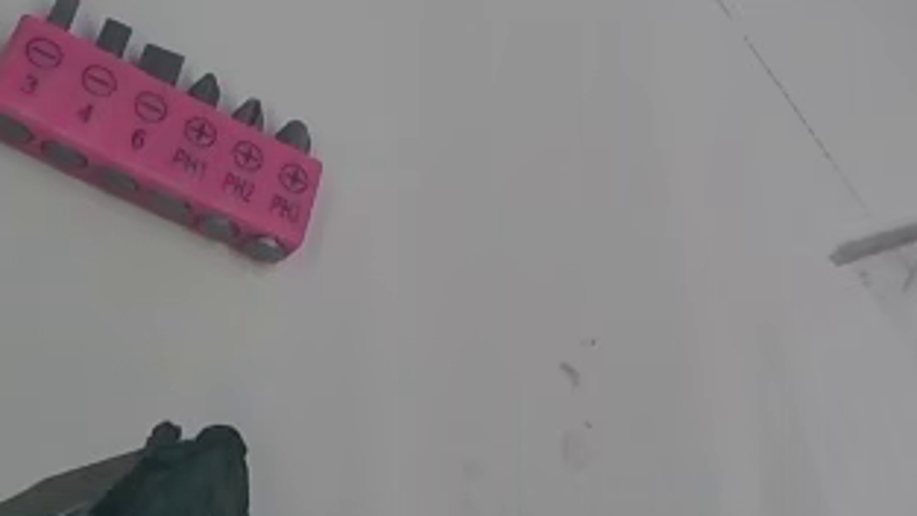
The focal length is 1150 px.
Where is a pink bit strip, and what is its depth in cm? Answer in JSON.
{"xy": [156, 133], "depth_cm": 15.9}
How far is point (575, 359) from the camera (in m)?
0.20
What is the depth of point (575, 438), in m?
0.20
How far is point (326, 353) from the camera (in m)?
0.17
